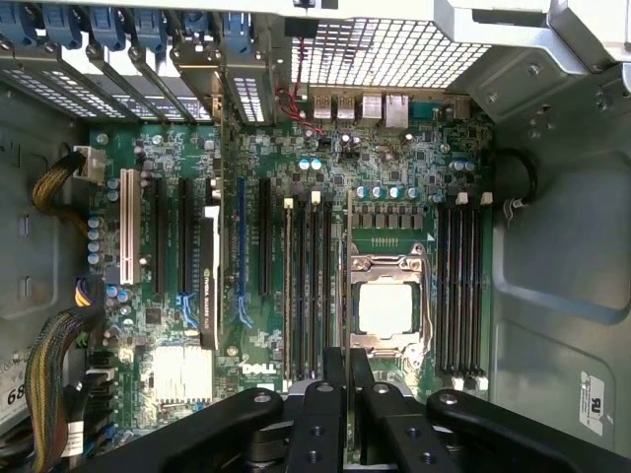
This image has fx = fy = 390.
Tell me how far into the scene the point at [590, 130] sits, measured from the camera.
8.4 in
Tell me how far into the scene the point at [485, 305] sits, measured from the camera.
12.6 in
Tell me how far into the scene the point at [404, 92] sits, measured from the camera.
11.0 in
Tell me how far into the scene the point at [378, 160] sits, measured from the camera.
12.3 in
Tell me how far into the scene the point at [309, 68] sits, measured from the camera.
9.6 in
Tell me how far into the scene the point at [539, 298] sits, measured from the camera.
10.4 in
